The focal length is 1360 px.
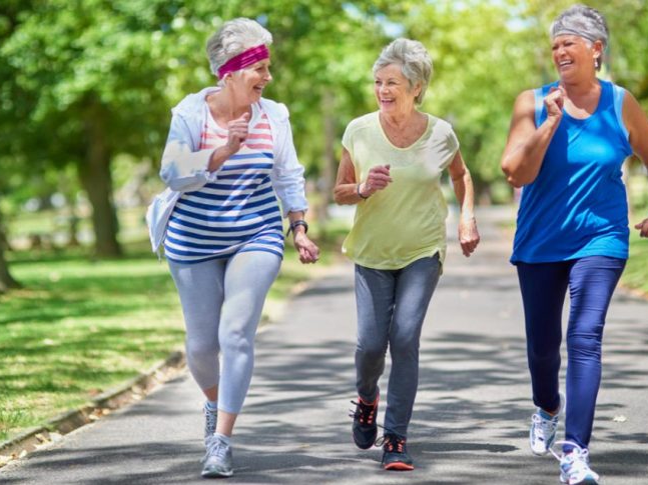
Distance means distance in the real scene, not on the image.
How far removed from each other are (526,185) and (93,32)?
19789mm

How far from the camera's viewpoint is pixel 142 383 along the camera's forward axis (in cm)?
974

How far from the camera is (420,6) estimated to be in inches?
1342

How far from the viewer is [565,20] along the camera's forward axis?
569cm

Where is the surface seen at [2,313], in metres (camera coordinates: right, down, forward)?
(-3.60, 0.80, 15.20)

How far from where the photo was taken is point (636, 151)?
5.91 metres

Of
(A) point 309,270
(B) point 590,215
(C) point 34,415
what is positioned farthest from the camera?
(A) point 309,270

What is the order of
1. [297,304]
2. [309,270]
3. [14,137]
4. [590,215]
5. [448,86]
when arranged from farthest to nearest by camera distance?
[448,86], [14,137], [309,270], [297,304], [590,215]

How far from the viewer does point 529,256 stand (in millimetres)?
5831

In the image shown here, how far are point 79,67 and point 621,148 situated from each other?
20.7 meters

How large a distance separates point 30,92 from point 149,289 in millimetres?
10386

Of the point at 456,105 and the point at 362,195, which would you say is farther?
the point at 456,105

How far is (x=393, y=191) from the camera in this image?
19.8 ft

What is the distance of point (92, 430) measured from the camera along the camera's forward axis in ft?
25.1

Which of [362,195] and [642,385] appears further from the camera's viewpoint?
[642,385]

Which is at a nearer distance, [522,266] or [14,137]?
[522,266]

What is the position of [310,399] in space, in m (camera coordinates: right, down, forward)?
(-0.08, 1.00, 8.65)

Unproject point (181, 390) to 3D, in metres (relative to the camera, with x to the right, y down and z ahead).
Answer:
(-0.98, 1.02, 9.35)

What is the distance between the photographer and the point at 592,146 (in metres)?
5.71

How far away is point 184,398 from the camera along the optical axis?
29.3ft

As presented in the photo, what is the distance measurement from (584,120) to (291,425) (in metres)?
2.74

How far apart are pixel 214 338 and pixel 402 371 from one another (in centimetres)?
85

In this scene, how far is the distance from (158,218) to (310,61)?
1933cm
